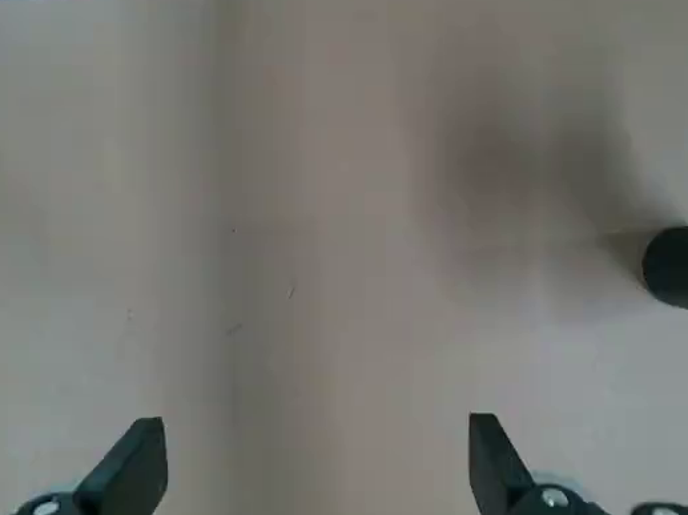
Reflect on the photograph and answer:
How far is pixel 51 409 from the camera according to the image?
61.6 centimetres

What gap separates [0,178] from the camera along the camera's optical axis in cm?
61.0

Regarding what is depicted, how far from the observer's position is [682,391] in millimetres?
605

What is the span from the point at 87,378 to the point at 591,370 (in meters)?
0.59

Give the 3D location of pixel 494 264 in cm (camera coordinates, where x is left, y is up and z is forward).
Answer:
(-17.7, -0.8, 60.5)

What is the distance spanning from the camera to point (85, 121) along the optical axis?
60.7 cm

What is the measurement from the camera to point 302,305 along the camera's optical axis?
23.97 inches

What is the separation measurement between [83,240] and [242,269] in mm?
193

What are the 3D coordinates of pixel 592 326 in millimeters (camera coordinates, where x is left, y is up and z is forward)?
(-293, -81, 605)

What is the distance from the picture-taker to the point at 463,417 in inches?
24.02

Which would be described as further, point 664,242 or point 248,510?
point 248,510

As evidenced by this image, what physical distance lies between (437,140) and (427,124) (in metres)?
0.02

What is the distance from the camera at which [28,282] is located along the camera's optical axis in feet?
2.01

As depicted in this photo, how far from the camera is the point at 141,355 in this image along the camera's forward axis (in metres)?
0.61

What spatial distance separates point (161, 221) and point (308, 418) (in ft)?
0.95

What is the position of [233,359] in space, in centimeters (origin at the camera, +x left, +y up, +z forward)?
(13.0, -12.0, 61.2)

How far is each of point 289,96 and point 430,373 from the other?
0.37 meters

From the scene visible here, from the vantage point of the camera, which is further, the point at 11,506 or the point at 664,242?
the point at 11,506

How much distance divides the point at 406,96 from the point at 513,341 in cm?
31.5

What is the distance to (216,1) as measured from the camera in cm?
60.2
